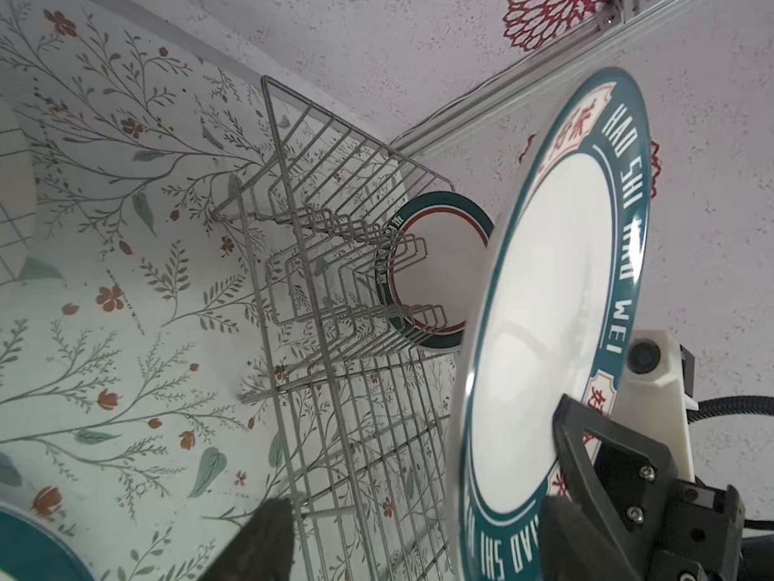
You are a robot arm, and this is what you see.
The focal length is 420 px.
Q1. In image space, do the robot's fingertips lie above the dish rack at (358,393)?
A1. No.

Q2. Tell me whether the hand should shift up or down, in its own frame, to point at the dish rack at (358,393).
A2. The gripper should go down.

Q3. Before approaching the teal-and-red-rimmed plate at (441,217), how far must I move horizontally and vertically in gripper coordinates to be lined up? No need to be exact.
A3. It's 2 cm right and 8 cm down.

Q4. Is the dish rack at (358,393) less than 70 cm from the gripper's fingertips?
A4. Yes

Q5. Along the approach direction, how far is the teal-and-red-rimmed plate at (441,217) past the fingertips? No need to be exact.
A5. Approx. 41 cm.

